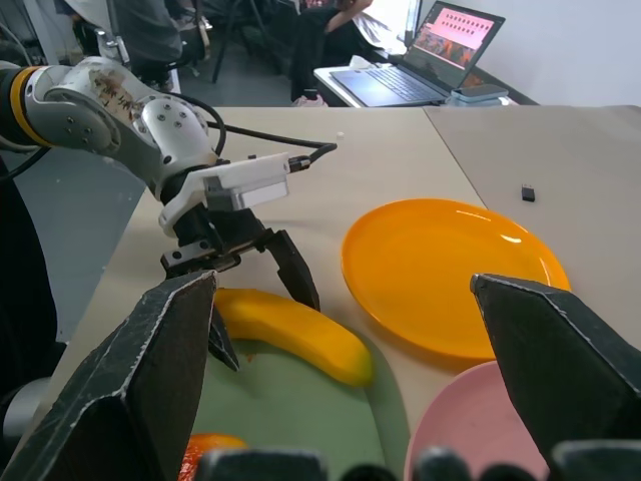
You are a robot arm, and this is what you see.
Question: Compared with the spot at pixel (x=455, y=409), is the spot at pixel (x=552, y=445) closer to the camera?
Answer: yes

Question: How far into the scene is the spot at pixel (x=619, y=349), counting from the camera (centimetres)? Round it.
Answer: 6

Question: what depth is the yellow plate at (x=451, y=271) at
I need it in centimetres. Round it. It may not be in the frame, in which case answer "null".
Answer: 37

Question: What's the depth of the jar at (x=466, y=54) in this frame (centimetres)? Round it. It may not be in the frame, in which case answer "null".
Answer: null

